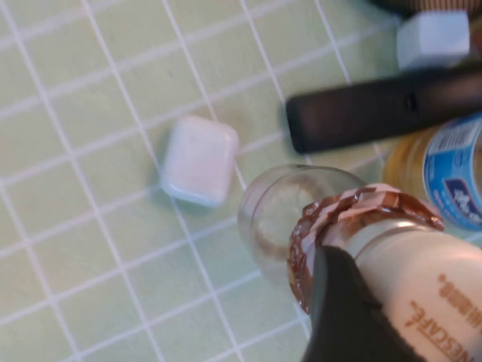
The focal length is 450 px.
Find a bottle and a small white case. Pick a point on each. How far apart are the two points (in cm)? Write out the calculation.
Bottle: pixel (434, 165), depth ≈ 24.3 cm
Small white case: pixel (203, 145), depth ≈ 28.4 cm
Gap in the image plane ≈ 12.6 cm
Depth gap = 28.4 − 24.3 = 4.1 cm
Distance = √(gap in the image plane² + depth gap²) = √(12.6² + 4.1²) = 13.3 cm
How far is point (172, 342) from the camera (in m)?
0.301
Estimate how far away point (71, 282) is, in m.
0.297
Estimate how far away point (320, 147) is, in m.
0.301
